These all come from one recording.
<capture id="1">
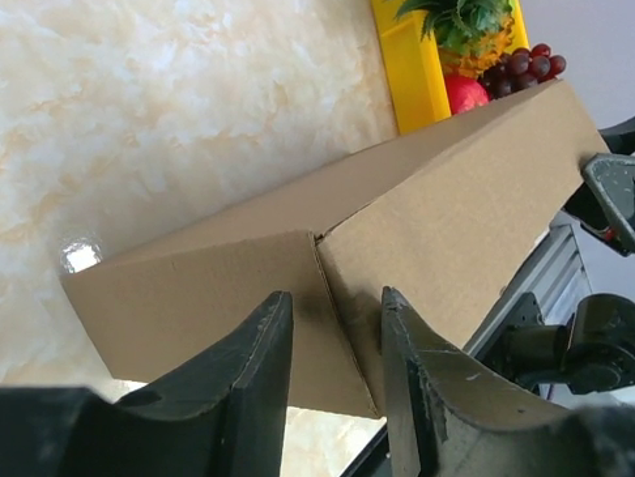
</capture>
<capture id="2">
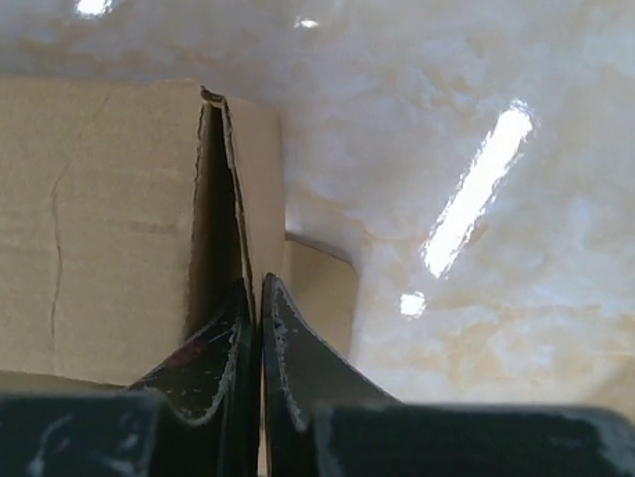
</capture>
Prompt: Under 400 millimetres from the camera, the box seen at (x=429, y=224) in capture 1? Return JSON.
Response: {"answer": true}

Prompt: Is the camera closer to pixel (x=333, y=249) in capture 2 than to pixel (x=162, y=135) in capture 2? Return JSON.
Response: {"answer": false}

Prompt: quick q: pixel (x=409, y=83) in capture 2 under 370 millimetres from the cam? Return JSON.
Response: {"answer": true}

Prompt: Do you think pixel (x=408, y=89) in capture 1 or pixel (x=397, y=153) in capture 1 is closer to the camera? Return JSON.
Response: {"answer": "pixel (x=397, y=153) in capture 1"}

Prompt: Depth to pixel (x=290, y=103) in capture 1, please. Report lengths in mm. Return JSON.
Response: {"answer_mm": 405}

